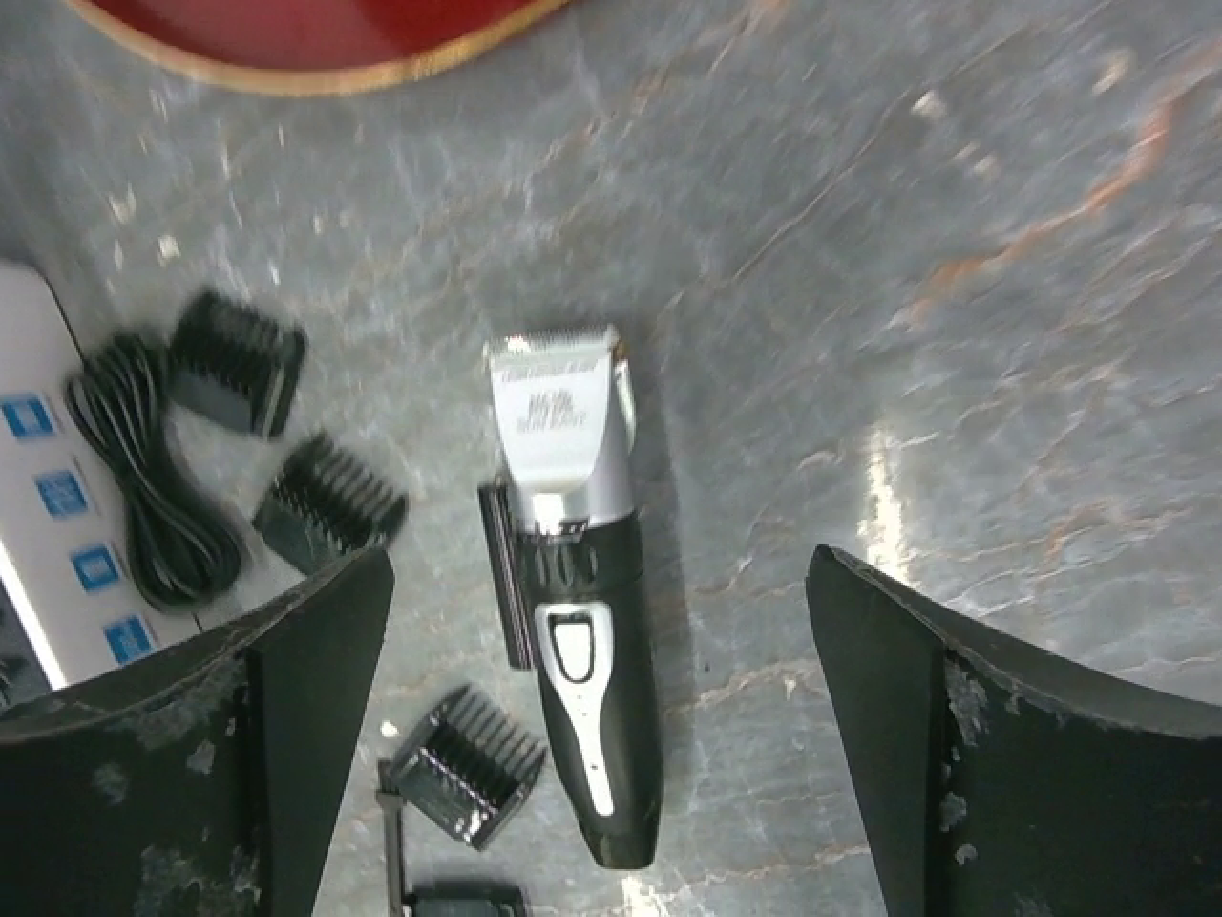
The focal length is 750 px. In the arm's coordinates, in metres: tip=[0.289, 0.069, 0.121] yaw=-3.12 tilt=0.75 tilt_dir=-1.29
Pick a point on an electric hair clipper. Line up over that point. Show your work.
Electric hair clipper: pixel (575, 616)
Going straight down, the gripper lands at: (676, 477)
Offset right in the image ≈ -0.025 m
Offset up in the image ≈ -0.036 m
Image right, in the arm's axes = (cos(yaw), sin(yaw)) = (cos(-3.12), sin(-3.12)) = (-1.000, -0.022)
Image up, in the arm's axes = (-sin(yaw), cos(yaw)) = (0.022, -1.000)
Move = offset right × image right + offset up × image up = -0.025 × (-1.000, -0.022) + (-0.036) × (0.022, -1.000) = (0.024, 0.037) m
Goal = tip + move = (0.289, 0.069) + (0.024, 0.037) = (0.313, 0.106) m
Distance to move = √(0.024² + 0.037²) = 0.044 m
Lined up already (within 0.02 m)? 0.044 ≥ 0.02, so no
